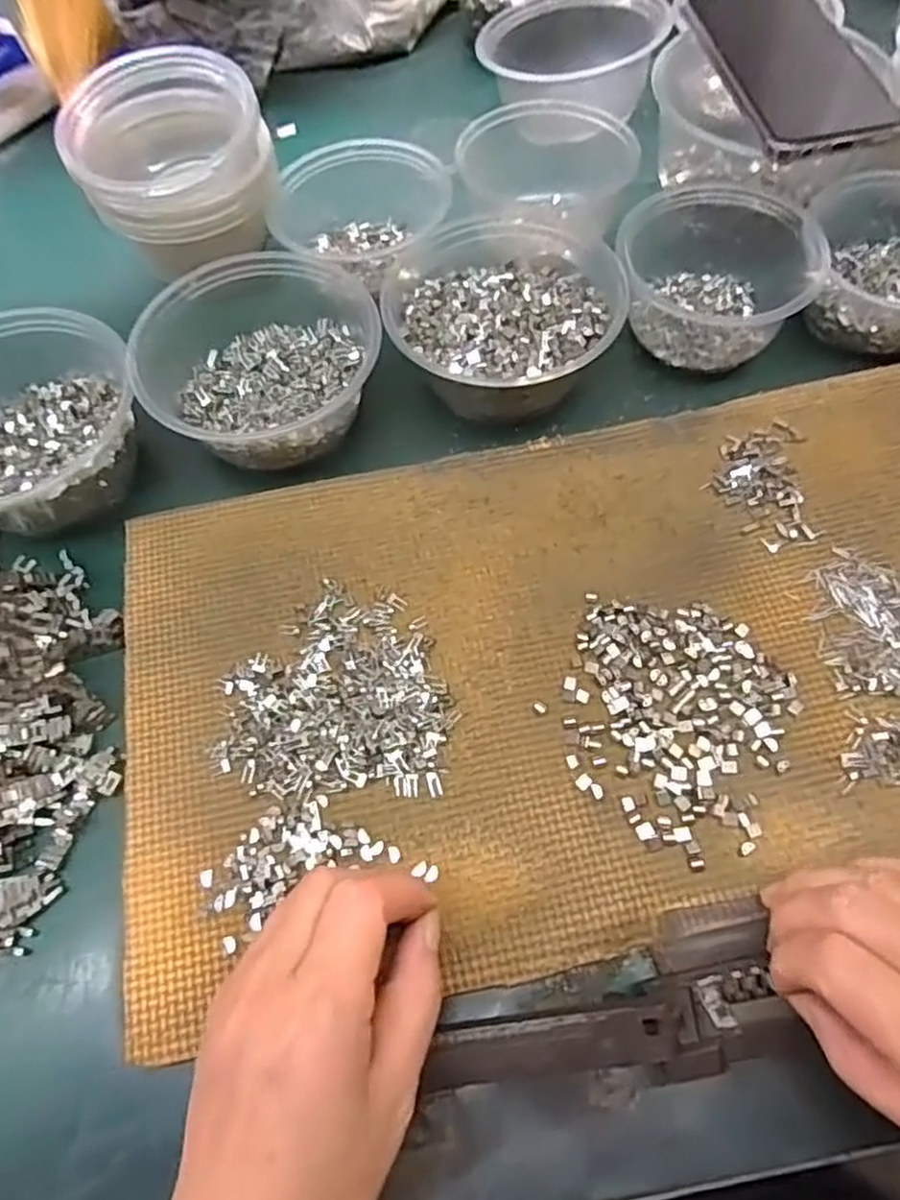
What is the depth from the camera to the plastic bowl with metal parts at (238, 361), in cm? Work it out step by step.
Edge pixels: (126, 358), (379, 358)
Real size parallel to the image plane: about 14.8 cm
Apparent size = 379 - 126 = 253 px
Focal length: about 700 px
Distance = focal length * real size / apparent size = 700 * 14.8 / 253 = 40.9 cm
